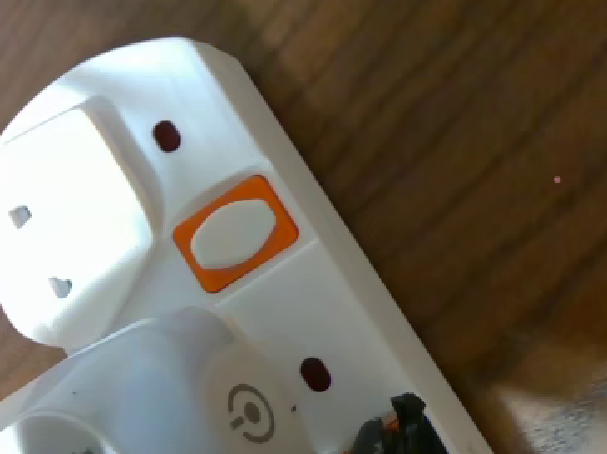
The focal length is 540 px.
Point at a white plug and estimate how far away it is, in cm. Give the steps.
Pixel: (59, 228)
Edges: (11, 140), (113, 319)
Size in the image = sqrt((113 - 11)**2 + (319 - 140)**2) = 206 px
Actual size ~ 4.4 cm
Distance from the camera = focal length * actual size / size in the image = 540 * 4.4 / 206 = 11.5 cm
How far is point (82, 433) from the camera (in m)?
0.08
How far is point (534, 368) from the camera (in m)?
0.12
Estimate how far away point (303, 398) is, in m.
0.10
